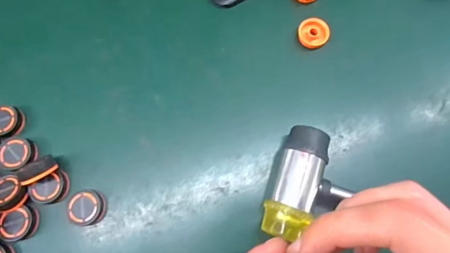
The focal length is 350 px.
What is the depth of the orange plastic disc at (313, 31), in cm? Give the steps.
Edges: (297, 33), (330, 33)
Actual size ≈ 2.9 cm
Size in the image = 330 - 297 = 33 px
Distance = focal length × actual size / size in the image = 350 × 2.9 / 33 = 30.8 cm
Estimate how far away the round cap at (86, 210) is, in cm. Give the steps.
Edges: (66, 207), (106, 207)
Actual size ≈ 2.9 cm
Size in the image = 106 - 66 = 40 px
Distance = focal length × actual size / size in the image = 350 × 2.9 / 40 = 25.4 cm
